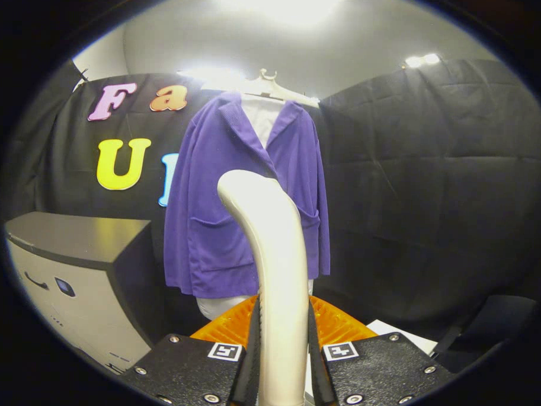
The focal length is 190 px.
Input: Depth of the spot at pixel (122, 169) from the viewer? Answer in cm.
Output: 76.3 cm.
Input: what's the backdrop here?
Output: It's an indoor space with black cloth hung over the walls and colourful letters on the left side.
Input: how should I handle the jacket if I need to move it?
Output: Lift it by the hanger at the top so the fabric doesn't get pulled or creased.
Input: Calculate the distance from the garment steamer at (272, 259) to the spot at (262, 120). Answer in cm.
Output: It's about 48.9 cm.
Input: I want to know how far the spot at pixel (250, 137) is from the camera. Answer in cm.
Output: It's 45.3 cm away.
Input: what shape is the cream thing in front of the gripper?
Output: long with a bent, rounded top
